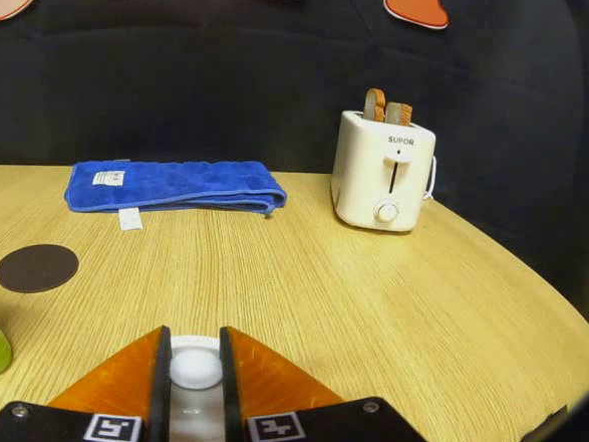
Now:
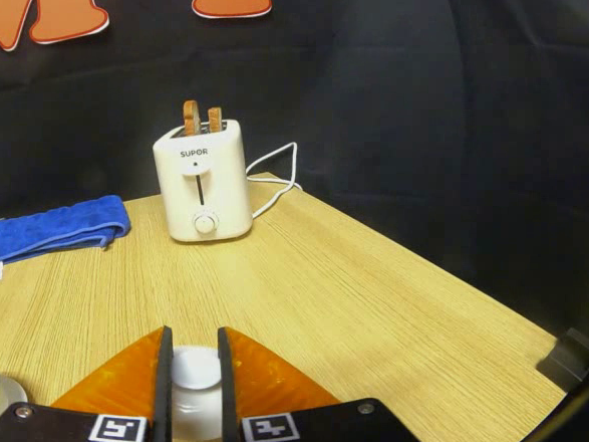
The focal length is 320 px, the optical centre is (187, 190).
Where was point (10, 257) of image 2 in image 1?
[150, 205]
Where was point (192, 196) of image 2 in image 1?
[383, 182]
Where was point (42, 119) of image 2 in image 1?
[214, 66]
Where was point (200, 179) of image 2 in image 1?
[397, 167]
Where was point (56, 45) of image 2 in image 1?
out of view
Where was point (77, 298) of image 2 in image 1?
[258, 266]
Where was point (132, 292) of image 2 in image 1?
[322, 269]
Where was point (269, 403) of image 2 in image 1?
on the gripper
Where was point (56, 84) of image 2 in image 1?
[239, 36]
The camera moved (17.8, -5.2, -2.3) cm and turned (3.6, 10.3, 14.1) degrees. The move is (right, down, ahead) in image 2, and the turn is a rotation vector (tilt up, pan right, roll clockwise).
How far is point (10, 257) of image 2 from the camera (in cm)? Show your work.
In image 1: (150, 205)
Lens distortion: too large to triangulate
Depth by eye ≈ 49.1 cm
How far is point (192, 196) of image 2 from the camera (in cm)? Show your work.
In image 1: (383, 182)
Lens distortion: too large to triangulate
Depth by eye ≈ 44.1 cm
